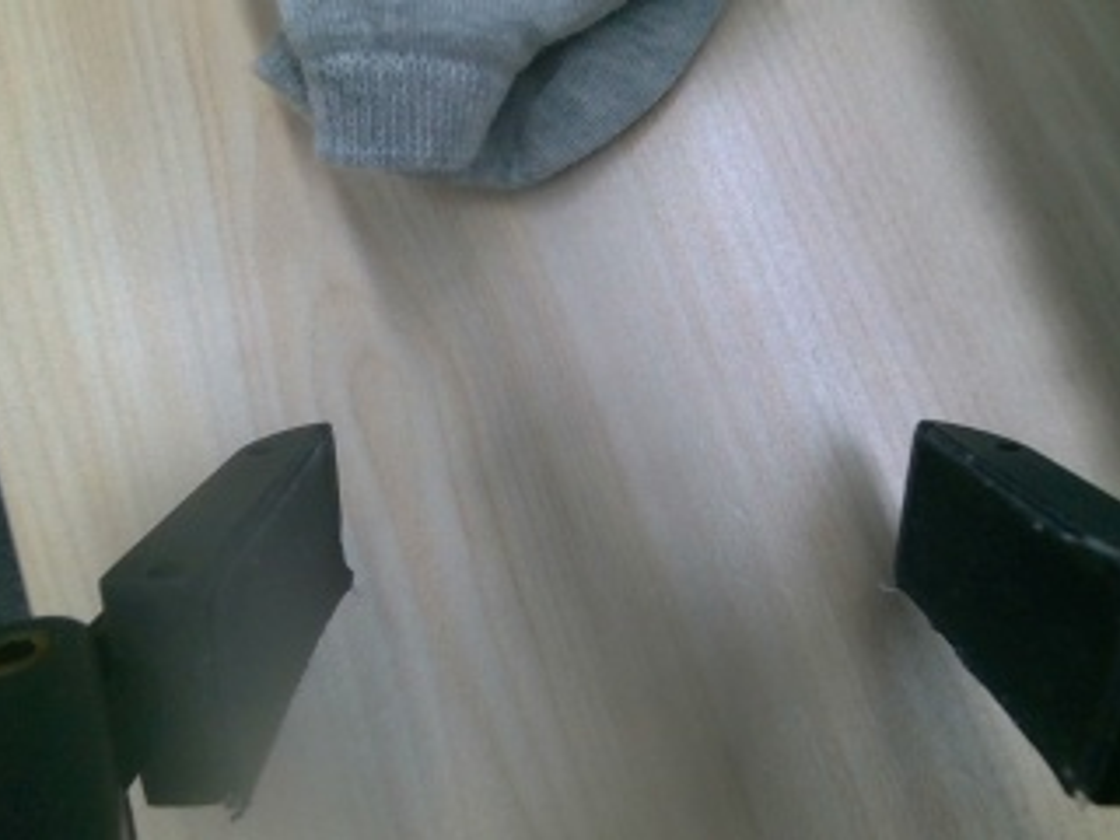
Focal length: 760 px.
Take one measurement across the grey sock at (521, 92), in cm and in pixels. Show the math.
True size ≈ 6.8 cm
Endpoints: (281, 92), (663, 92)
Apparent size = 663 - 281 = 382 px
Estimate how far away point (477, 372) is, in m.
0.13
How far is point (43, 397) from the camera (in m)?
0.14
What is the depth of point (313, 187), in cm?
13.7
